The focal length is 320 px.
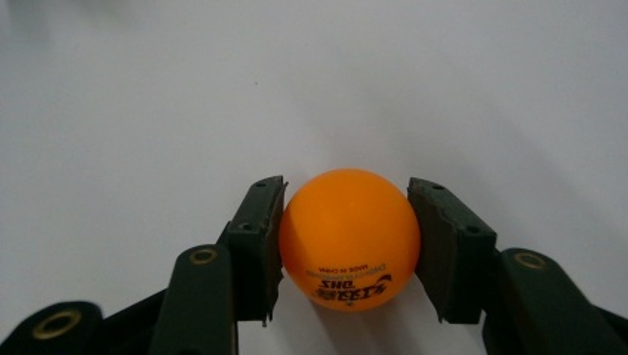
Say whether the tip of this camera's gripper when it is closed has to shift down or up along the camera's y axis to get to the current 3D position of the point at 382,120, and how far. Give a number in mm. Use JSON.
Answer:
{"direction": "up", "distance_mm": 31}

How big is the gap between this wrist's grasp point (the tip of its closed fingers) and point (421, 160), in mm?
41

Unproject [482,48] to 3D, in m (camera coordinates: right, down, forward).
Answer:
(0.079, -0.060, 0.149)

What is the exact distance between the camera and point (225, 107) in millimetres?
148

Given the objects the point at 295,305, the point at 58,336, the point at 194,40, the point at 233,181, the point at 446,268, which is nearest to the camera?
the point at 58,336

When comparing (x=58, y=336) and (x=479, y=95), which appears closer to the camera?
(x=58, y=336)

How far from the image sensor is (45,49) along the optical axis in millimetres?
173

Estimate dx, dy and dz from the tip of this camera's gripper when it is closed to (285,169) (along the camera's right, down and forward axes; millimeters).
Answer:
(-20, -10, 21)

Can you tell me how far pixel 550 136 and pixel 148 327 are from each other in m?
0.151

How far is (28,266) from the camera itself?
126 mm

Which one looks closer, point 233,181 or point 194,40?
point 233,181

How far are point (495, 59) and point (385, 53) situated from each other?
0.049 m

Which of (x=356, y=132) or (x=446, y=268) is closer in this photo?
(x=446, y=268)

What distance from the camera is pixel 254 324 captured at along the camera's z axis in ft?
0.364

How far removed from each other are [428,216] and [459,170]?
0.187ft

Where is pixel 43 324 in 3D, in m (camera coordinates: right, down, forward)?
(-0.043, 0.024, 0.051)

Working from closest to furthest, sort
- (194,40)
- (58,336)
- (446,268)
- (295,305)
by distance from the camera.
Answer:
(58,336)
(446,268)
(295,305)
(194,40)

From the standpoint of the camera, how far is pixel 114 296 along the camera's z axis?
119mm

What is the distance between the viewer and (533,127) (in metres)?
0.131

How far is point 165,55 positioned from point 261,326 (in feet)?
0.454

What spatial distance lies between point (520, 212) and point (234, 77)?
0.441 ft

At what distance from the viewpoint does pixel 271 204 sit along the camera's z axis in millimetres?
81

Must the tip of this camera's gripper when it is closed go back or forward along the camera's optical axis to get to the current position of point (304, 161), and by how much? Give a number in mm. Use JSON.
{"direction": "forward", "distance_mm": 21}

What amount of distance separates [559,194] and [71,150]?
0.205 meters

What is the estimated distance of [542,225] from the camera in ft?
0.379

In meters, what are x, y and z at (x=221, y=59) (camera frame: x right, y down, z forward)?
(-0.046, -0.058, 0.159)

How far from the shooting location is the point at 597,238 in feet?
0.367
